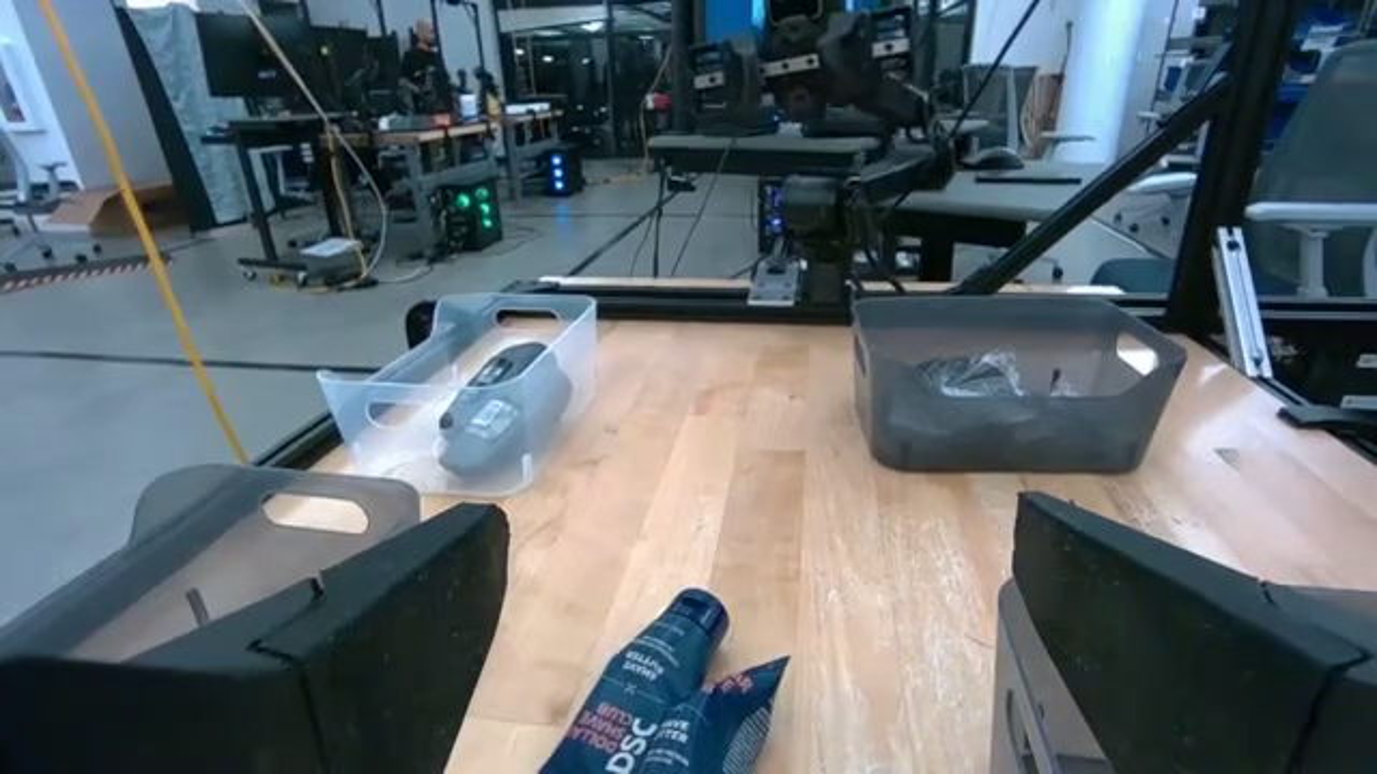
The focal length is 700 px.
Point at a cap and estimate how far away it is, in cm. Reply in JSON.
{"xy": [696, 605], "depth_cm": 31.3}
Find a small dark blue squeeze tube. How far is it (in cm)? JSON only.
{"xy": [657, 669], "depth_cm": 28.3}
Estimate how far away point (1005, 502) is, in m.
0.429
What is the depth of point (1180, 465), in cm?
46.0
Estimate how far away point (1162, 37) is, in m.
3.619
